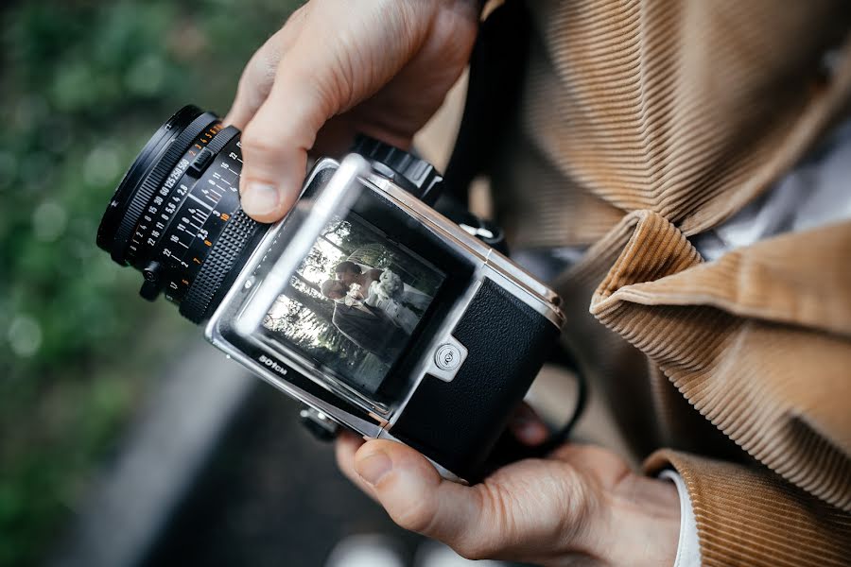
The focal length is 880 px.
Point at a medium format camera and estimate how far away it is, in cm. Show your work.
Location: (339, 287)
Opposite edges: (124, 178), (529, 386)
Span in the image = √((529 - 124)² + (386 - 178)²) = 455 px
Actual span ≈ 17.7 cm
Depth = focal length · actual span / span in the image = 880 · 17.7 / 455 = 34.2 cm
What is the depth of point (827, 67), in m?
0.292
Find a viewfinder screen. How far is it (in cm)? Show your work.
Location: (354, 302)
Opposite edges: (312, 361), (397, 244)
Span in the image = √((397 - 312)² + (361 - 244)²) = 145 px
Actual span ≈ 5.5 cm
Depth = focal length · actual span / span in the image = 880 · 5.5 / 145 = 33.4 cm
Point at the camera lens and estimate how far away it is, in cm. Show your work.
Location: (182, 214)
Opposite edges: (181, 312), (192, 106)
Span in the image = √((192 - 181)² + (312 - 106)²) = 206 px
Actual span ≈ 8.1 cm
Depth = focal length · actual span / span in the image = 880 · 8.1 / 206 = 34.6 cm
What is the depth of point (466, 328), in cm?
34.4
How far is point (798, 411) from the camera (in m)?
0.277
